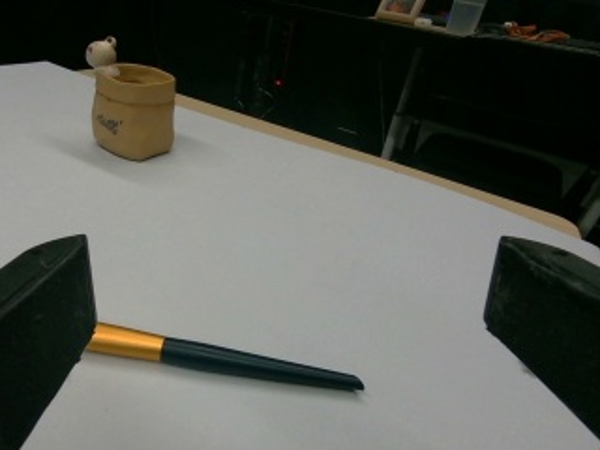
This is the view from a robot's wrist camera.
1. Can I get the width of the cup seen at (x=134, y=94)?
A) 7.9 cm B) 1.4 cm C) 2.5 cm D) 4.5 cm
A
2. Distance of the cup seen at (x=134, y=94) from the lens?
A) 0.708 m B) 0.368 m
B
